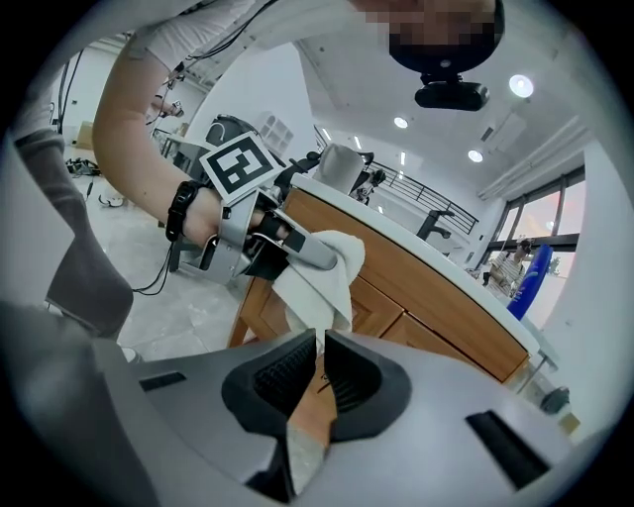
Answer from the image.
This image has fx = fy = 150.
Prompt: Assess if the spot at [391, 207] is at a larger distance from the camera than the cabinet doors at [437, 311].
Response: Yes

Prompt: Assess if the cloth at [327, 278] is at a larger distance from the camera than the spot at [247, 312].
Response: No

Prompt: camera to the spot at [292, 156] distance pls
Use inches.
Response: 166.9 in

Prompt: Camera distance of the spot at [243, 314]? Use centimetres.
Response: 37.0 cm

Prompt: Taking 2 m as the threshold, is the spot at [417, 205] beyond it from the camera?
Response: Yes

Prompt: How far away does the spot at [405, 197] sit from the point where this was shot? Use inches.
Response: 224.9 in

